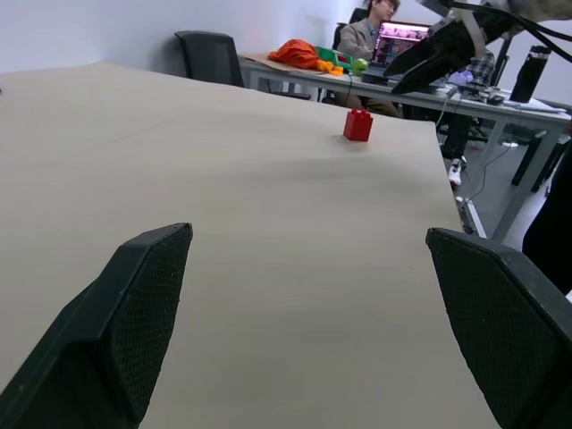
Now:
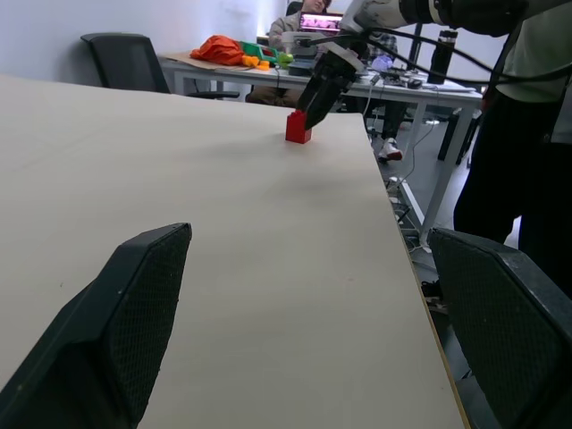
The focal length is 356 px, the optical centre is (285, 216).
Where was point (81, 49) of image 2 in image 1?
[174, 44]
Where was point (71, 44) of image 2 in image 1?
[165, 39]
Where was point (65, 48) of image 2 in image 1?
[160, 43]
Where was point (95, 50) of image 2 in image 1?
[185, 46]
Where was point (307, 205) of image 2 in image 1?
[370, 199]
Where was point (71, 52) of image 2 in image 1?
[165, 46]
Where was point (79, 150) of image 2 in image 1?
[165, 129]
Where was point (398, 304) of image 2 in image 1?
hidden
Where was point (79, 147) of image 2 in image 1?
[166, 126]
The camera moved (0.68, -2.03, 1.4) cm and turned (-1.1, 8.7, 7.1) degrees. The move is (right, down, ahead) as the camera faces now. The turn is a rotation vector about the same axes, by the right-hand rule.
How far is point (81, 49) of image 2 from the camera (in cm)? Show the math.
Same point in image 1: (174, 44)
Lens distortion: small
Without the rotation = (174, 44) rotated by (1.1, -8.7, -7.1) degrees = (87, 43)
Shift in x = 87 - 81 = 6 px, too small to triangulate
Depth by eye ≈ 98.2 cm
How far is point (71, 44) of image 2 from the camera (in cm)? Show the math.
Same point in image 1: (165, 39)
Lens distortion: small
Without the rotation = (165, 39) rotated by (1.1, -8.7, -7.1) degrees = (76, 38)
Shift in y = 38 - 44 = -6 px, too small to triangulate
Depth by eye ≈ 94.3 cm
